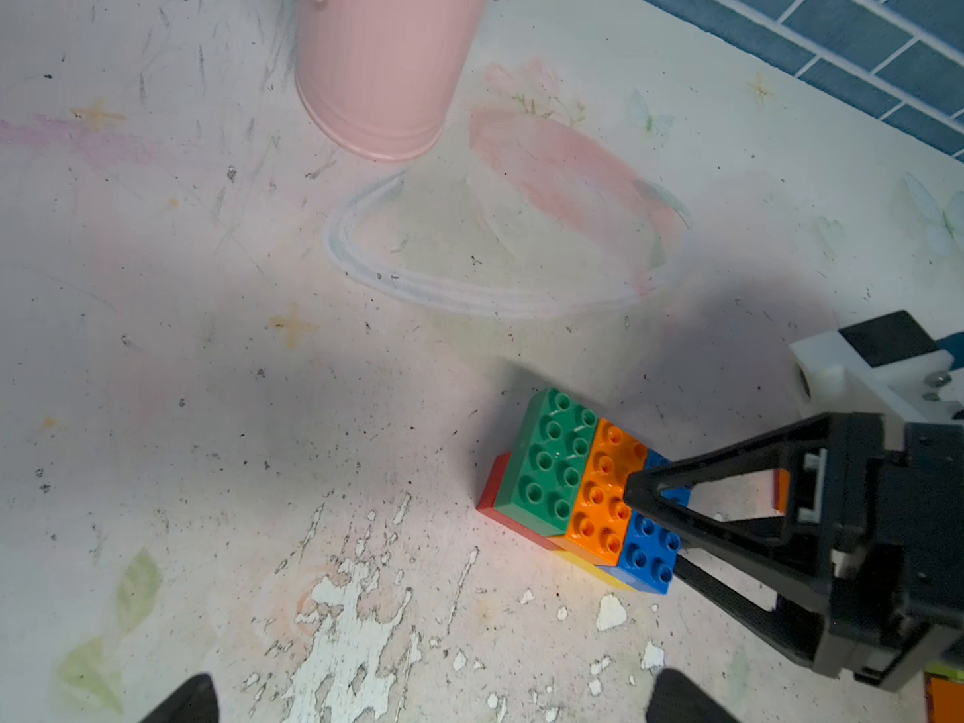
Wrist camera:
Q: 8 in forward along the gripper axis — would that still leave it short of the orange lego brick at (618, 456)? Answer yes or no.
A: No.
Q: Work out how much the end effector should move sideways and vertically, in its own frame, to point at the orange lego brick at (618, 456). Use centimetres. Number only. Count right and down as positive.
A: 8.9, 2.3
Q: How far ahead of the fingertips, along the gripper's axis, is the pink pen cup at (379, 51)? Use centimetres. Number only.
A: 20.2
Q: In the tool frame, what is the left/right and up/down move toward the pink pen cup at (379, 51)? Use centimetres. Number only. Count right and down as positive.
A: -2.6, -14.1
